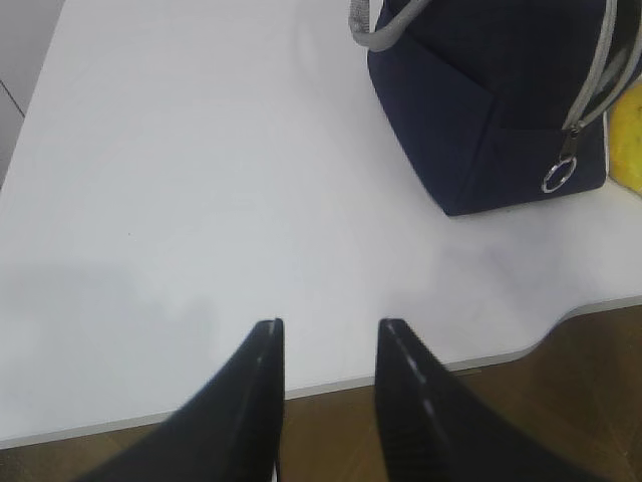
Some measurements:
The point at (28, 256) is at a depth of 0.43 meters.
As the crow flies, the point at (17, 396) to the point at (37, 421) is 0.03 meters.
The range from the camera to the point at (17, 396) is 0.36 meters.
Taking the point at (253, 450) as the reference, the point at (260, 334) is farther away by 0.03 meters.
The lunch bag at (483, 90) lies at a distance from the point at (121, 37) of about 0.48 meters.
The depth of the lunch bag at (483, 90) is 0.32 meters.
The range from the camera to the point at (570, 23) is 0.27 meters.
